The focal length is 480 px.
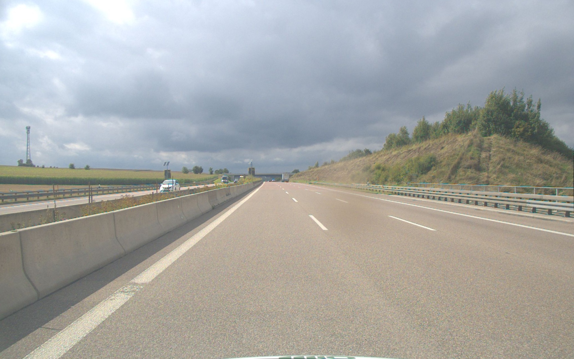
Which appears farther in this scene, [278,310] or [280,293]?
[280,293]

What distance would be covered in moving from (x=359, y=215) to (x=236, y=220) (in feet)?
18.8

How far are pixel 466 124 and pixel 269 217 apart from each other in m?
62.6

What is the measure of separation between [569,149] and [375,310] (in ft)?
246

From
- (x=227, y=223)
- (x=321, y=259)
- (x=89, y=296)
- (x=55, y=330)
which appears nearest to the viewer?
(x=55, y=330)

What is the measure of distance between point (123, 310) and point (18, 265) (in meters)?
1.42

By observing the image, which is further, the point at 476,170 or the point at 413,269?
the point at 476,170

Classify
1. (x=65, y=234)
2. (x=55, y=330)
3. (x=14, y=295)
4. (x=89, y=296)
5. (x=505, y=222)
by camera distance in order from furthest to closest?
(x=505, y=222)
(x=65, y=234)
(x=89, y=296)
(x=14, y=295)
(x=55, y=330)

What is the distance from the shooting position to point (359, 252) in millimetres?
10258

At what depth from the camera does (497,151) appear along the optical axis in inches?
2257

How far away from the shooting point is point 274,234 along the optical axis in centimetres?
1341

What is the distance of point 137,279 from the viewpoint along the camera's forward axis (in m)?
7.28

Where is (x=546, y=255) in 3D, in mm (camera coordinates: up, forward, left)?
(-1602, 10239, -5416)

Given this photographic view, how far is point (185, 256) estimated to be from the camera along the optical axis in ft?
30.9

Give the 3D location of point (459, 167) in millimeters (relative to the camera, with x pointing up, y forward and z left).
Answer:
(1012, 55700, -19384)

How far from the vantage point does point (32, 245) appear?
613cm

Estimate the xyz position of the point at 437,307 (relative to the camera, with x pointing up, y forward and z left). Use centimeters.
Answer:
(-152, 585, -177)

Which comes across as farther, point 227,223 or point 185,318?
point 227,223

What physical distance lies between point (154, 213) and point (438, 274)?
294 inches

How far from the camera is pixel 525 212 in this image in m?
23.3

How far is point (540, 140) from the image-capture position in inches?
2559

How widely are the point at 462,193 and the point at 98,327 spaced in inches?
1176

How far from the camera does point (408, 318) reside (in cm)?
544
